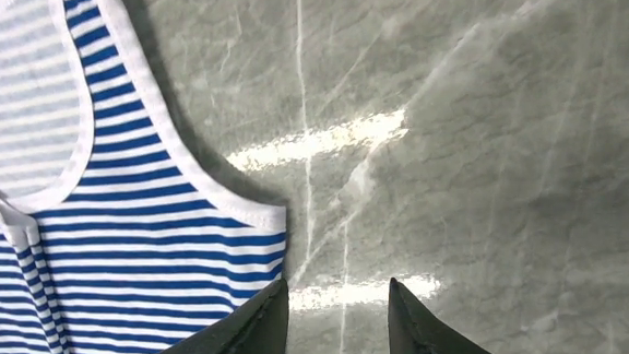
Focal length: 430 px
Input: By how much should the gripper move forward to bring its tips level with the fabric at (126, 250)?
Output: 8.0 centimetres along the approach axis.
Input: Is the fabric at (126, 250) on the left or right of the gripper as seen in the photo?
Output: That's left.
